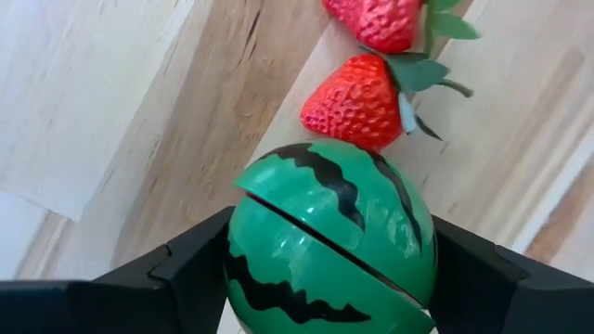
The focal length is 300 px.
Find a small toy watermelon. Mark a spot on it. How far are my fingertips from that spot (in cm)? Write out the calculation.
Where the fingertips would meet: pixel (327, 222), depth: about 11.0 cm
Small toy watermelon: pixel (330, 261), depth: about 6.5 cm
Ahead = object depth - fingertip depth = 6.5 - 11.0 = -4.5 cm
Right of the fingertips: about -0.3 cm
Down from the fingertips: about 0.1 cm
Distance = sqrt(ahead^2 + right^2 + down^2) = sqrt((-4.5)^2 + (-0.3)^2 + 0.1^2) = 4.5 cm
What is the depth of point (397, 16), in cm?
8.7
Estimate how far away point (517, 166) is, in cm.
13.3
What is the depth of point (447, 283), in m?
0.08
